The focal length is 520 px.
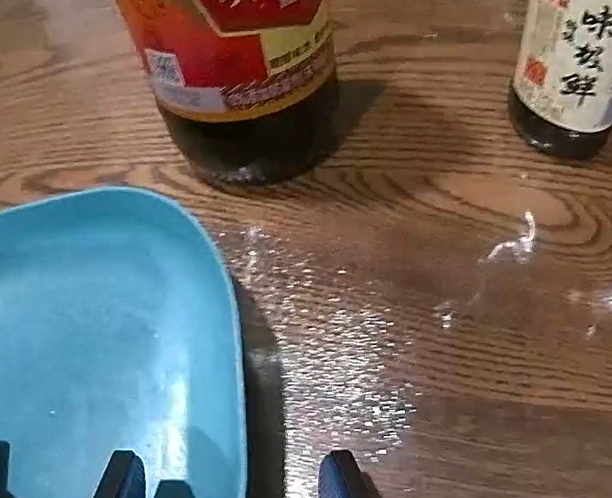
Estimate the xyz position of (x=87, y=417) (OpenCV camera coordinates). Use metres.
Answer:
(-0.063, 0.048, 0.137)

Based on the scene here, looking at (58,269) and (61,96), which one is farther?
(61,96)

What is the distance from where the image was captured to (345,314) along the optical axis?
6.23 inches

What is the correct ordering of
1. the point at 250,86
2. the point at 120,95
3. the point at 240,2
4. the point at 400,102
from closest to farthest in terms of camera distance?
the point at 240,2
the point at 250,86
the point at 400,102
the point at 120,95

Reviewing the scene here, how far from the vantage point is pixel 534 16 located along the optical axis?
15.7 cm

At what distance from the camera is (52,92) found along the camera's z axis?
24.3 cm

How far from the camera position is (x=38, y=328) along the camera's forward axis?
0.154m

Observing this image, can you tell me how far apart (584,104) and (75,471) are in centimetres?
20.4

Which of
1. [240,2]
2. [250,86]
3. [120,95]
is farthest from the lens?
[120,95]

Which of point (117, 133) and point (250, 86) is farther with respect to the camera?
point (117, 133)

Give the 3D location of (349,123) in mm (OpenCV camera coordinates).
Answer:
(18, -50, 205)

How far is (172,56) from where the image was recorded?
5.37 inches

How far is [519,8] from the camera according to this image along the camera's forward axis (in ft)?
0.837

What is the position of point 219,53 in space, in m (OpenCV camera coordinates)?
(-0.022, -0.054, 0.135)

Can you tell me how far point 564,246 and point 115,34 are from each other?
25.0 cm

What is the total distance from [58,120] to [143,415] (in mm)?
162

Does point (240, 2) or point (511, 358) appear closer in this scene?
point (240, 2)

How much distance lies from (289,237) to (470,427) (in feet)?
0.277

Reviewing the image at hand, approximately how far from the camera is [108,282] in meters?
0.158

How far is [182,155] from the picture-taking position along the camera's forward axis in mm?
188

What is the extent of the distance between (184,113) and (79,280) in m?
0.064

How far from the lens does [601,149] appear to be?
0.189 m

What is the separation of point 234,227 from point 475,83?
0.126 metres
